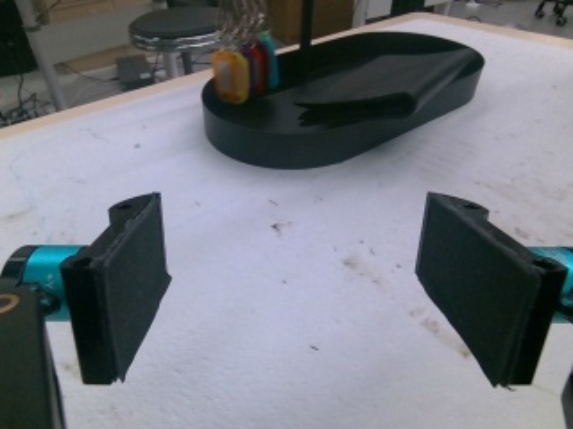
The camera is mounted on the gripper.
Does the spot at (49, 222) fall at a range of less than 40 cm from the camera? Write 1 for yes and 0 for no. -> 1
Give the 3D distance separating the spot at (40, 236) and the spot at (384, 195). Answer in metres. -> About 0.225 m, straight-line.
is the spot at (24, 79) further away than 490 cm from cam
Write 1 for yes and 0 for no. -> 0
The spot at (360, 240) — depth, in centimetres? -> The camera is 23.4 cm from the spot at (360, 240).
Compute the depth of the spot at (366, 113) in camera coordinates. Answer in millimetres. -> Close to 278 mm.
